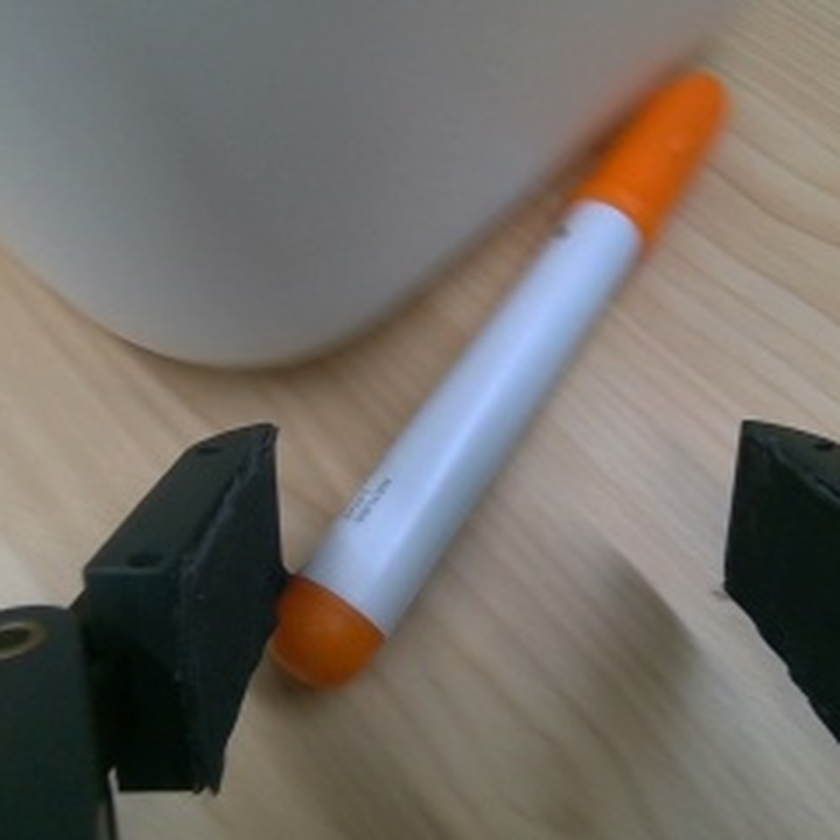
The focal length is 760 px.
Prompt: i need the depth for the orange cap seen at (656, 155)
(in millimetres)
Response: 136 millimetres

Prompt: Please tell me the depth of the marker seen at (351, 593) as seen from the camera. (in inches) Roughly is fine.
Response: 4 inches

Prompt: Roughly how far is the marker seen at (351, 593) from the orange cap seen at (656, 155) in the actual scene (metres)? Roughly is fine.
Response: 0.09 metres

